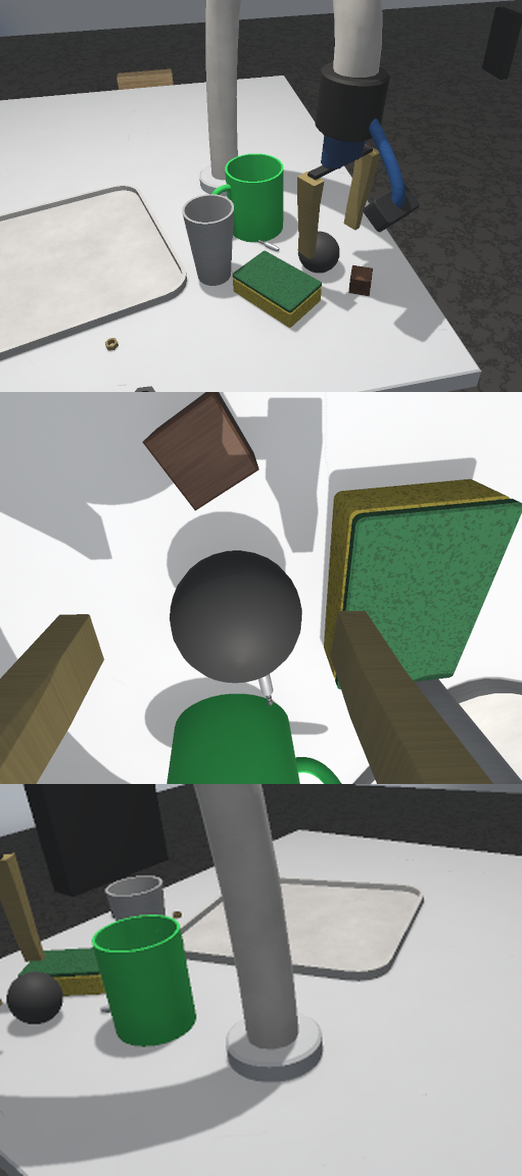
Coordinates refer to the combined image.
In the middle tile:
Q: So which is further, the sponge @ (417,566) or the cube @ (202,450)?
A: The sponge.
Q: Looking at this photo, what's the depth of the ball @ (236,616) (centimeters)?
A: 11.3cm.
